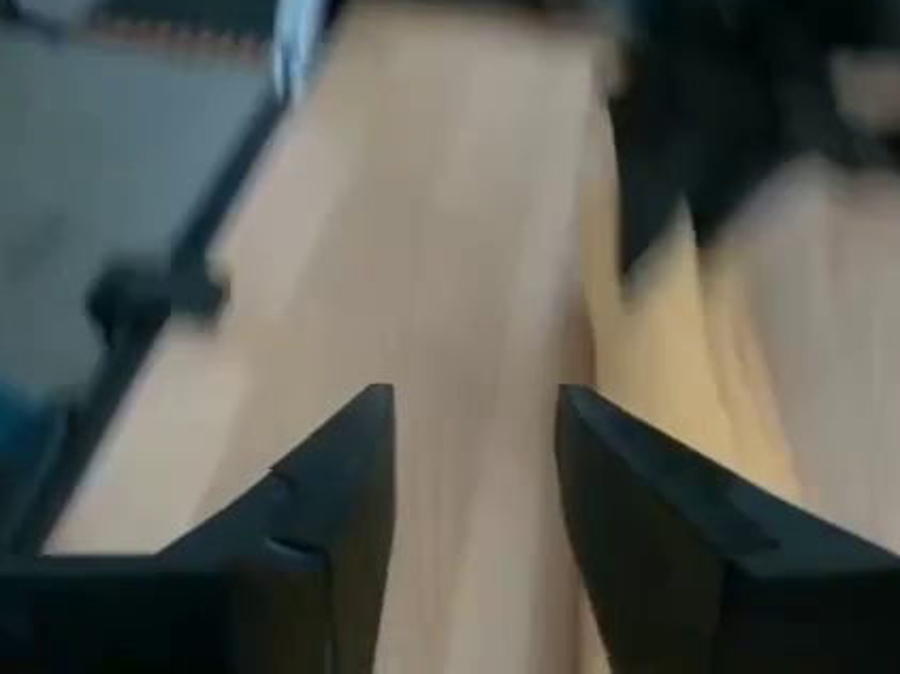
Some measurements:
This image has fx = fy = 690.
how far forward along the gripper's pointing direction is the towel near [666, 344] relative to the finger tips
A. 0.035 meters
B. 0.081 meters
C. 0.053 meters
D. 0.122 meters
D. 0.122 meters
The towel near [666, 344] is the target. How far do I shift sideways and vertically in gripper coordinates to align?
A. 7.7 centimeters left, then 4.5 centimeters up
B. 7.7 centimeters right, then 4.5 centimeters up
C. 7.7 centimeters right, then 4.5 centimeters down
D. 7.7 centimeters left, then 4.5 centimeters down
C. 7.7 centimeters right, then 4.5 centimeters down
